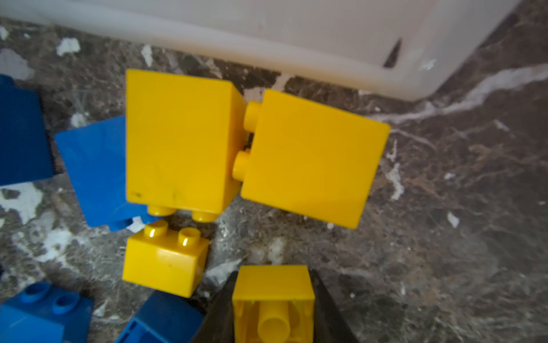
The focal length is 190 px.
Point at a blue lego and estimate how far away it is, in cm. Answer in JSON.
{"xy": [46, 315], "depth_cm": 9.2}
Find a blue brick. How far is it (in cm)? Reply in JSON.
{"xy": [166, 320], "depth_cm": 8.6}
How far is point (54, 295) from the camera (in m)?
0.099
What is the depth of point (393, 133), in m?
0.087
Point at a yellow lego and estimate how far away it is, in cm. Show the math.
Pixel: (273, 295)
Edge pixels: (232, 304), (314, 304)
Size in the image = 314 − 232 = 82 px
Physical size ≈ 3.2 cm
Depth = focal length × physical size / size in the image = 190 × 3.2 / 82 = 7.4 cm
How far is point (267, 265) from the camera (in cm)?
9.2
